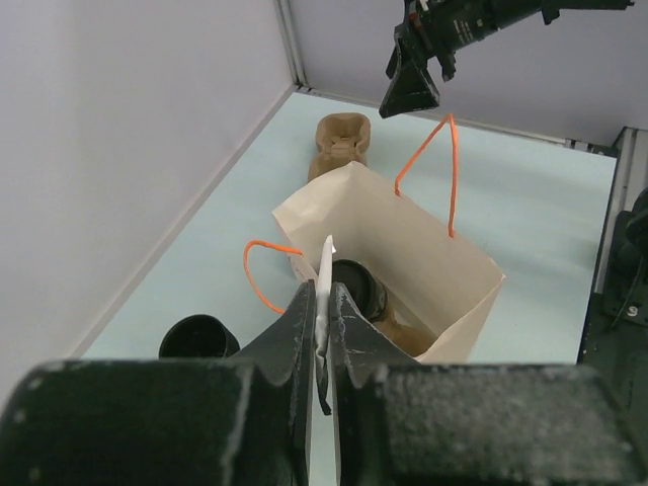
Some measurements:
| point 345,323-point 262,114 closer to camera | point 345,323 |
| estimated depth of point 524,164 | 0.741 m |
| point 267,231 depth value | 0.748 m |
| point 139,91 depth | 0.637 m |
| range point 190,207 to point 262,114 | 0.291 m |
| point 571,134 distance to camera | 0.804 m |
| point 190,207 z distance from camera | 0.814 m |
